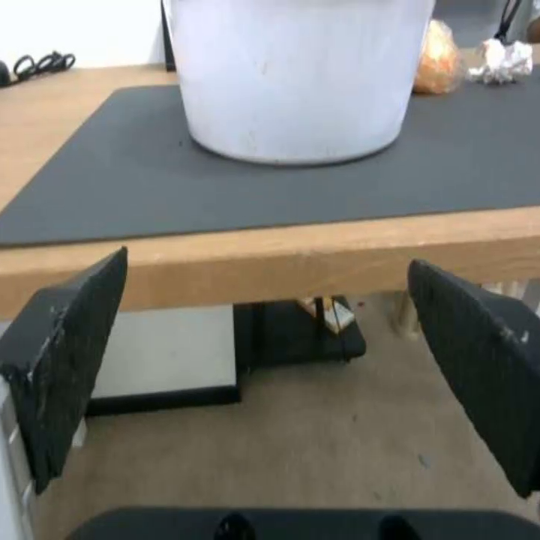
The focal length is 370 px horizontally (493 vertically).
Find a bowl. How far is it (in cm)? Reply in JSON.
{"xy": [295, 78], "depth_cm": 23.2}
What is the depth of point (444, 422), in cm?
108.6
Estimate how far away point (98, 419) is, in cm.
117.1
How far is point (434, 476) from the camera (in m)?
0.969
